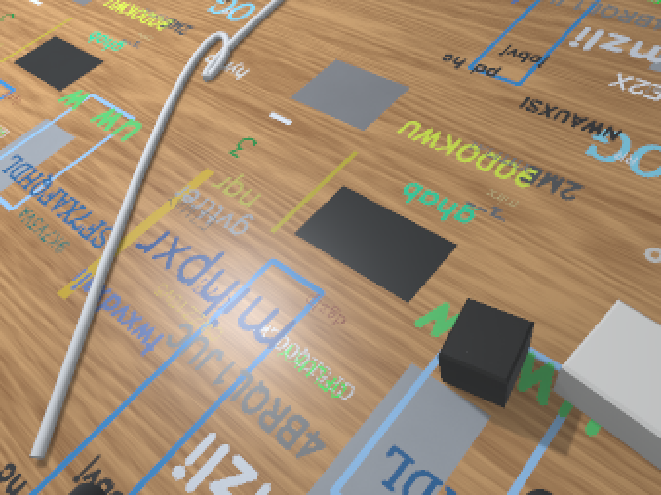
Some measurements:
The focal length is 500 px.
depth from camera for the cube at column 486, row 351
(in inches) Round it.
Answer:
About 7 in.
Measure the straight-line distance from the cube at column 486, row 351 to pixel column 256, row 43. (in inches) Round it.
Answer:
About 12 in.
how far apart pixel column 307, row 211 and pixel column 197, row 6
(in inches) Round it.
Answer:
About 10 in.
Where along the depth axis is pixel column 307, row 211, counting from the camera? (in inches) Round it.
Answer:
About 11 in.
